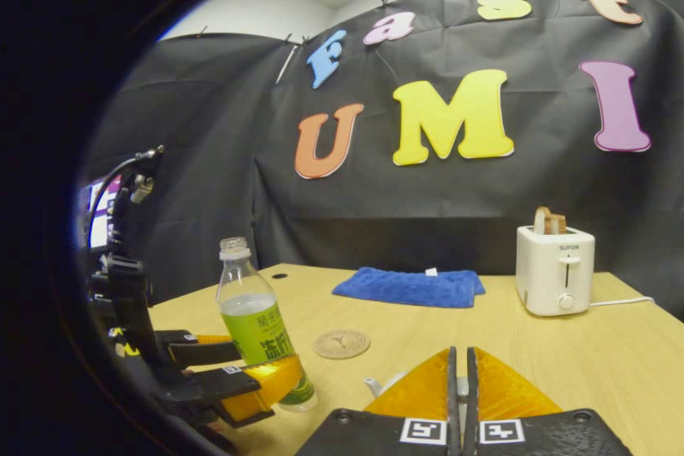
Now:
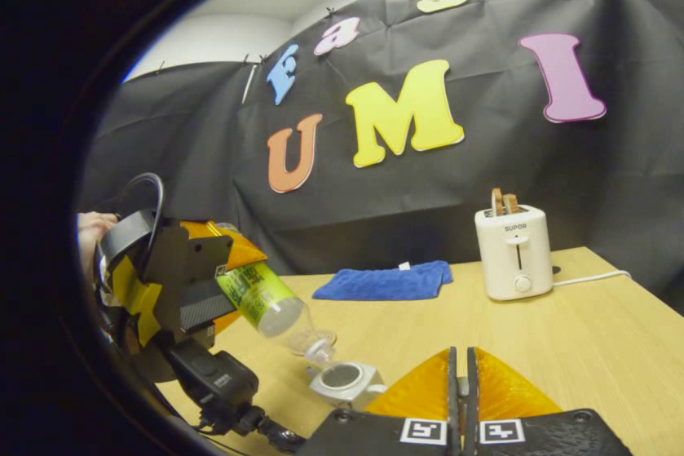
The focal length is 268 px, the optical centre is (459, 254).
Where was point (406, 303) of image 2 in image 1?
[440, 309]
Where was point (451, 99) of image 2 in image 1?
[504, 111]
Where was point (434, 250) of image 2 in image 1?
[462, 259]
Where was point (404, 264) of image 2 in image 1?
[431, 270]
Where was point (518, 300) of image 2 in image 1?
[557, 317]
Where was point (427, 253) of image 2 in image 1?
[454, 261]
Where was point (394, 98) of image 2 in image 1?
[446, 101]
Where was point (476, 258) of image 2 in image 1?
[508, 272]
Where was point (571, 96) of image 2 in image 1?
[622, 127]
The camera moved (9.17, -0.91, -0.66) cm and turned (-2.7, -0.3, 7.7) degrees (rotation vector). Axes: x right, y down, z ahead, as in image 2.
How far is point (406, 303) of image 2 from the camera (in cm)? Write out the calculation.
Match in image 1: (440, 309)
Lens distortion: too large to triangulate
Depth ≈ 54.5 cm
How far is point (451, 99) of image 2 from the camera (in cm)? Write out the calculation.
Match in image 1: (504, 111)
Lens distortion: too large to triangulate
Depth ≈ 65.1 cm
